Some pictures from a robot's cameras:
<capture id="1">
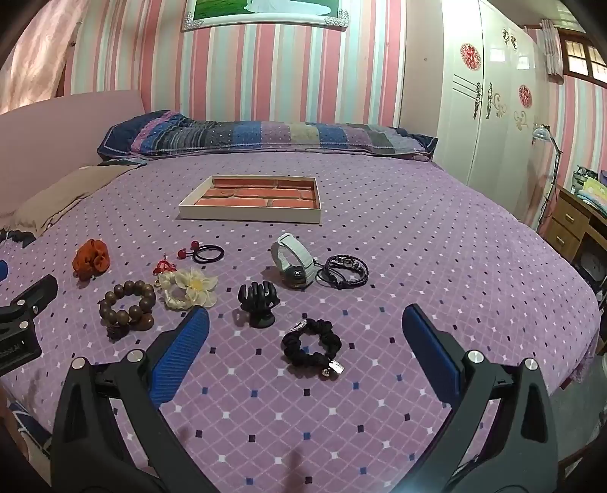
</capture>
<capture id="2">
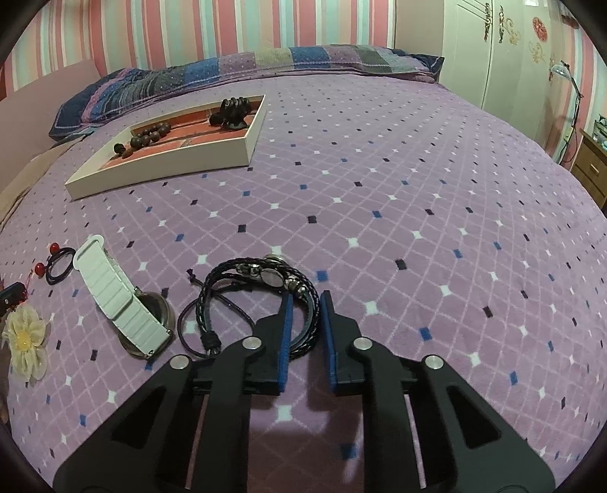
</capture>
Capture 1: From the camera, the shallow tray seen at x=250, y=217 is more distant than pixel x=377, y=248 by seven centimetres.
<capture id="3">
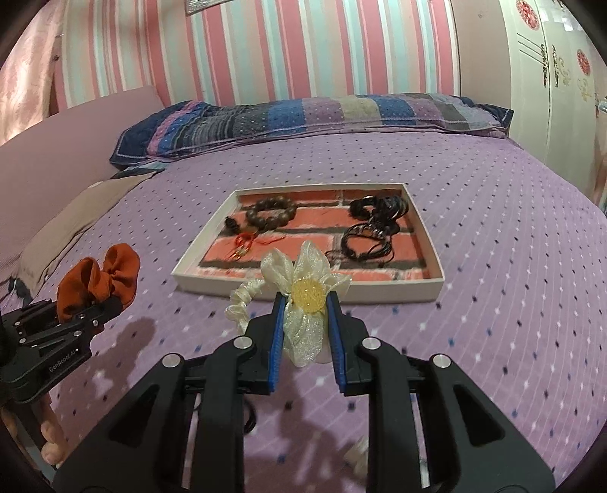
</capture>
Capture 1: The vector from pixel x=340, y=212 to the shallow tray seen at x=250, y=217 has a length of twenty-two centimetres.
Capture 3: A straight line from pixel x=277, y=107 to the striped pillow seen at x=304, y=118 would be eighteen centimetres long.
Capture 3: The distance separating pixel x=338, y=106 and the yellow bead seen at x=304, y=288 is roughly one hundred one centimetres.
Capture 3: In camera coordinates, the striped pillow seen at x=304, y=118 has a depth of ninety-one centimetres.
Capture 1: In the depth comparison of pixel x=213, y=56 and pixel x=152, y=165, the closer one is pixel x=152, y=165.
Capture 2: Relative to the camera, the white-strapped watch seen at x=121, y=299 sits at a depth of nine centimetres.
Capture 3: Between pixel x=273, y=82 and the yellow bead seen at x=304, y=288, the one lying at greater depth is pixel x=273, y=82.
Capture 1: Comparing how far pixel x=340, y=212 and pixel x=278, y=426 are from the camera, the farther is pixel x=340, y=212.
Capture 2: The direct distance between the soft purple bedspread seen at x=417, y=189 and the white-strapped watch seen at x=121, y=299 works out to twenty-six centimetres.
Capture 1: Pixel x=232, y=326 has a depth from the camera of twenty-seven centimetres.
